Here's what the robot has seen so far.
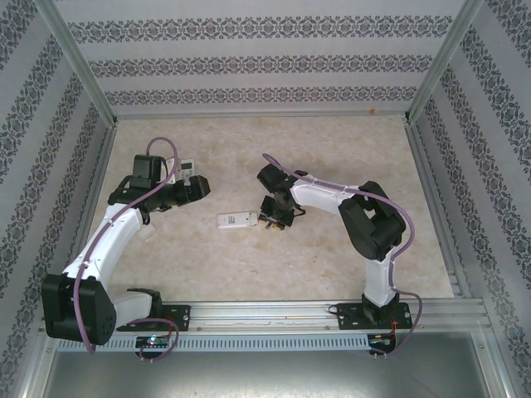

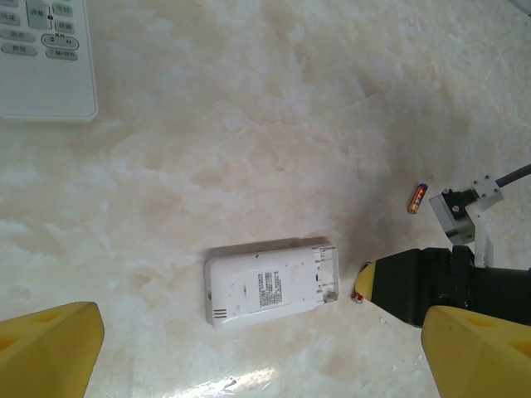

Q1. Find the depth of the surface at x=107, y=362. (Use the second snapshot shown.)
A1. 20.8 cm

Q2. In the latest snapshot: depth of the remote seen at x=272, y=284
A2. 25.7 cm

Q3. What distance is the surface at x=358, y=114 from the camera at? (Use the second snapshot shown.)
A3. 35.1 cm

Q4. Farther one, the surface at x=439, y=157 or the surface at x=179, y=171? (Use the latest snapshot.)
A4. the surface at x=439, y=157

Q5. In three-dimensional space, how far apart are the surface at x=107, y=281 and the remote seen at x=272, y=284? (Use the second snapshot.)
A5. 11.9 cm

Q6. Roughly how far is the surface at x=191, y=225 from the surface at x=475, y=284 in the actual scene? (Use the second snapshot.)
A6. 21.6 cm

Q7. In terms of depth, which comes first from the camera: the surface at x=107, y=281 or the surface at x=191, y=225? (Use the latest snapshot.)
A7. the surface at x=107, y=281

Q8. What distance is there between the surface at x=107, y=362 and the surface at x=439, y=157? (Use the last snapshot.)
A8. 43.1 cm

